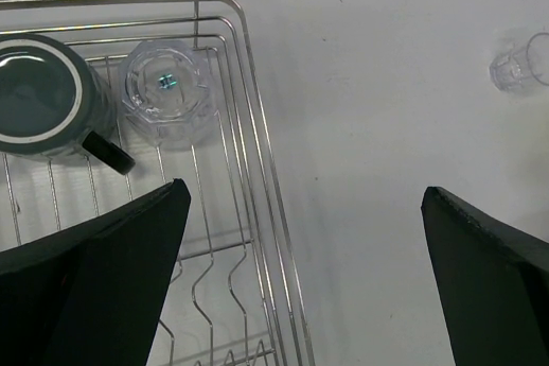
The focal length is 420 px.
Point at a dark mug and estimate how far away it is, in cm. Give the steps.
Location: (48, 103)
Edges: (49, 158), (68, 46)
Apparent size = sqrt((68 - 49)^2 + (158 - 46)^2) = 114 px
True size ≈ 7.9 cm
Distance from the camera = focal length * true size / apparent size = 420 * 7.9 / 114 = 29.1 cm
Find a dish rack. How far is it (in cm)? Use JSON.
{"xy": [231, 336], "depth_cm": 41.1}
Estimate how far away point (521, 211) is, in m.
0.54
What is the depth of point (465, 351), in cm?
10.7
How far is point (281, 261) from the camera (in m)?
0.43
